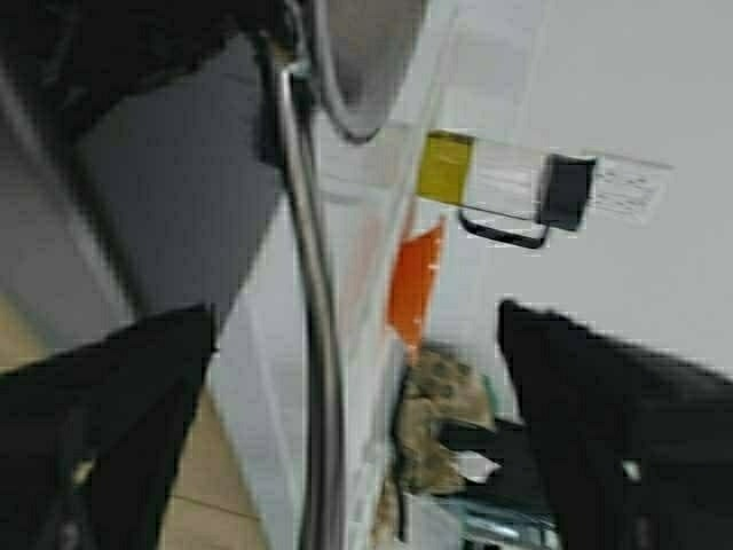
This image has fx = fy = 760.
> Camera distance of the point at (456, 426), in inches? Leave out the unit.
56.8
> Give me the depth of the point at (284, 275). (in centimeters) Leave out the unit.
38.8
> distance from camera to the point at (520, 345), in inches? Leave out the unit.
4.6
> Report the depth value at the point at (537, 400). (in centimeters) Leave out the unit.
11.1
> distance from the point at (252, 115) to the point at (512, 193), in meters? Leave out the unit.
0.589
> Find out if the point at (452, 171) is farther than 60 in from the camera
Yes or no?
no
